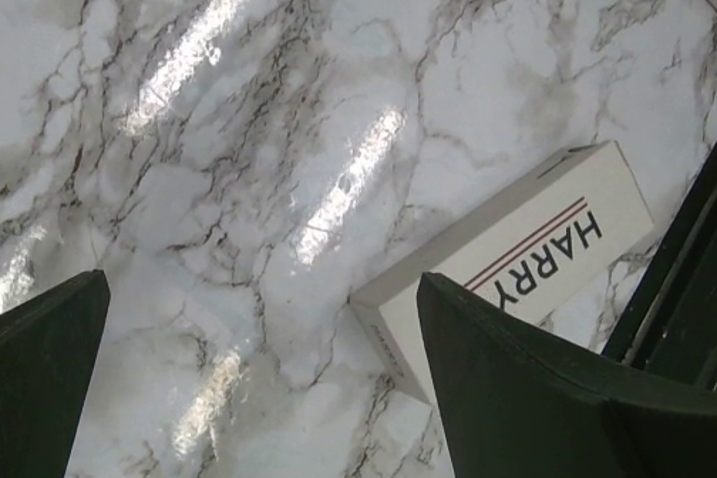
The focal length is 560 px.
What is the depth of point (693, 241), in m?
0.364
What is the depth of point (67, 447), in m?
0.125
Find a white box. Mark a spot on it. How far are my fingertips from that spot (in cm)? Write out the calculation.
Where the fingertips would meet: at (261, 286), depth ≈ 14.9 cm
White box: at (532, 245), depth ≈ 28.0 cm
Ahead = object depth - fingertip depth = 28.0 - 14.9 = 13.1 cm
Right of the fingertips ≈ 13.1 cm
Down from the fingertips ≈ -0.4 cm
Straight-line distance = √(ahead² + right² + down²) = √(13.1² + 13.1² + (-0.4)²) = 18.5 cm
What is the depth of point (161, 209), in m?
0.258
